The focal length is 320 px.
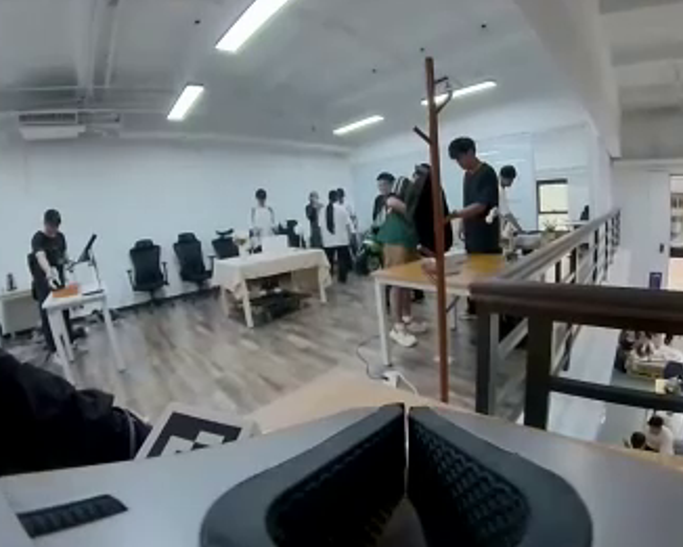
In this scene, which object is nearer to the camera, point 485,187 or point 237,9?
point 485,187

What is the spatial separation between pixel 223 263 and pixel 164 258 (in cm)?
203.7

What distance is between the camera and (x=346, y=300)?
4324 mm

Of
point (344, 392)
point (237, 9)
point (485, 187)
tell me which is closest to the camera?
point (344, 392)

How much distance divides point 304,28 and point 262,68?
1.202 meters

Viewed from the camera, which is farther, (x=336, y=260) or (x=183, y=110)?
(x=336, y=260)

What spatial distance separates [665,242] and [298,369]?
290.63 inches

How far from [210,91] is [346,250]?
357.9 cm

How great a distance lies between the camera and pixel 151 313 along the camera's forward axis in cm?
479.4

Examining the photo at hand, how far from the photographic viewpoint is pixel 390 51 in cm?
392.5

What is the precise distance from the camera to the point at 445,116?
16.739ft

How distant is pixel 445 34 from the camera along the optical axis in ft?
11.089

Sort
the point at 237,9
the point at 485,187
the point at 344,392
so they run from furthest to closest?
the point at 237,9
the point at 485,187
the point at 344,392

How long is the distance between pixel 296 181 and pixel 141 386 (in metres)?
4.728

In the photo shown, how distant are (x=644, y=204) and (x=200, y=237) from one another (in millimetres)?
8816

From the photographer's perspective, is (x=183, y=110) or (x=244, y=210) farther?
(x=244, y=210)

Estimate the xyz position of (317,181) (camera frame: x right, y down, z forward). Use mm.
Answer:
(-531, -1892, 6437)

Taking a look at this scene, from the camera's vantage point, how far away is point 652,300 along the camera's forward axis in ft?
1.372

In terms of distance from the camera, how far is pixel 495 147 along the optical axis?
4672 millimetres

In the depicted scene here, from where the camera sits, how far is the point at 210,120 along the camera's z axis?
5210 mm

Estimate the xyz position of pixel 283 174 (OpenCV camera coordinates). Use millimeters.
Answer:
(-1176, -1925, 6154)

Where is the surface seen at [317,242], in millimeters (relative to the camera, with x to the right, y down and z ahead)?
(-416, -530, 5425)

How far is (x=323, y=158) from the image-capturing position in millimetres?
6390
